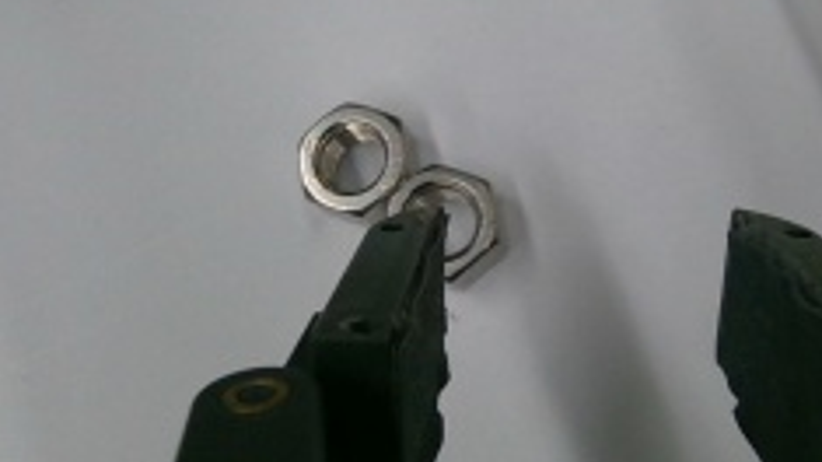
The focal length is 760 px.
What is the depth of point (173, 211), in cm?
16.4
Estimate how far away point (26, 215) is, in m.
0.167
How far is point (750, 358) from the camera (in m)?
0.090
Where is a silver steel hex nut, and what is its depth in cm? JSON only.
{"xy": [355, 127], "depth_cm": 15.9}
